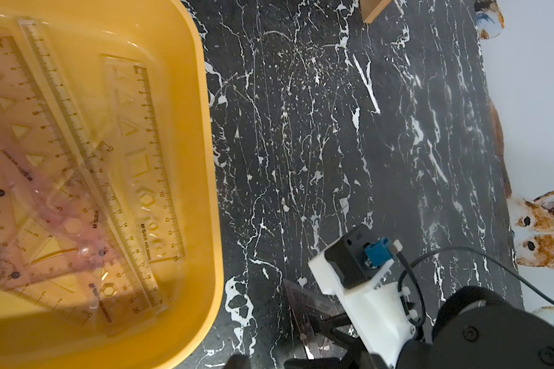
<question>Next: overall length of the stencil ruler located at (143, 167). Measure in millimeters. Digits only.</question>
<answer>155</answer>
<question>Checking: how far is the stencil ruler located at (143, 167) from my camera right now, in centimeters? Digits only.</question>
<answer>23.5</answer>
